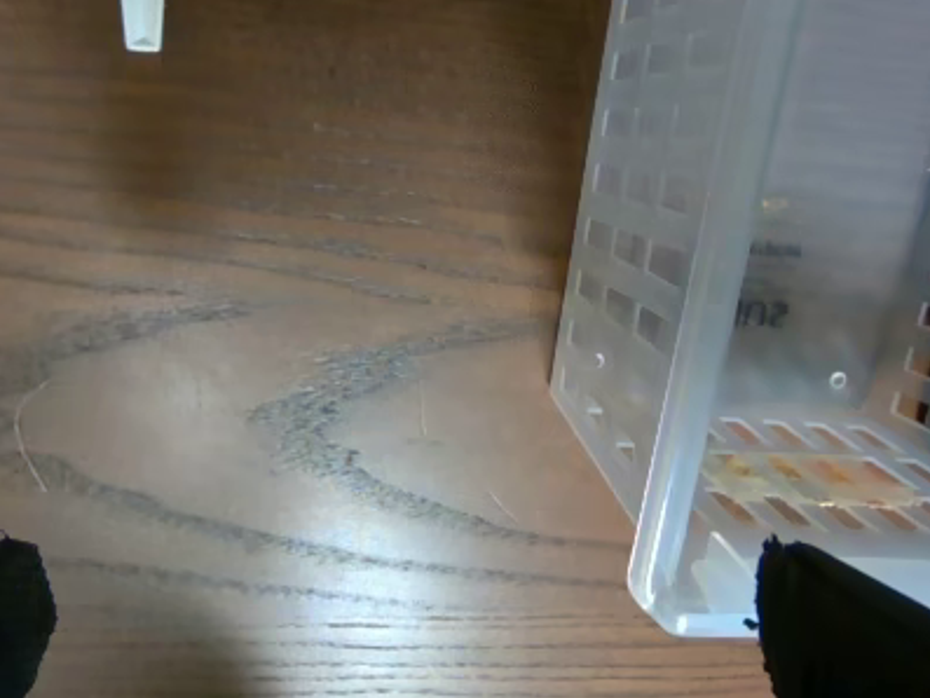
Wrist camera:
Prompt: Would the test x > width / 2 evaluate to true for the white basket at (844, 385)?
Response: yes

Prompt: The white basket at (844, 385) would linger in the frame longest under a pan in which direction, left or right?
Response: right

